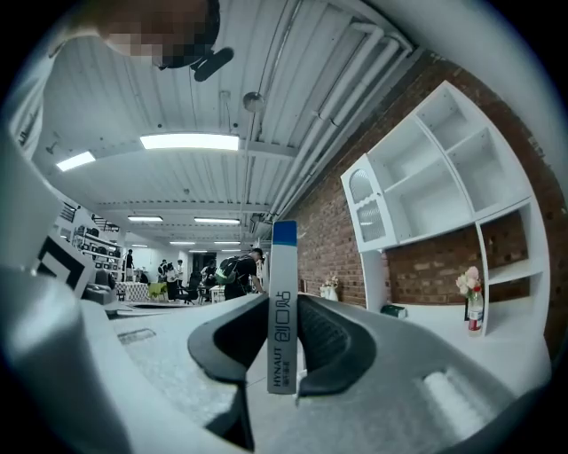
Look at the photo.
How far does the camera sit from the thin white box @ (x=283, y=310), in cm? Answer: ~9.4 centimeters
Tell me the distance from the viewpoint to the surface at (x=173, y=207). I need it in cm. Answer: ~279.0 centimeters
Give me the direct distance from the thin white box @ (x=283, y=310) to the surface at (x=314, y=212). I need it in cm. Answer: ~208.9 centimeters
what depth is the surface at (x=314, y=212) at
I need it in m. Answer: ~2.104 meters
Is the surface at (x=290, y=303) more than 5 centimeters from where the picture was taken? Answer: yes
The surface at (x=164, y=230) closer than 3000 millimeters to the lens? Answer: no
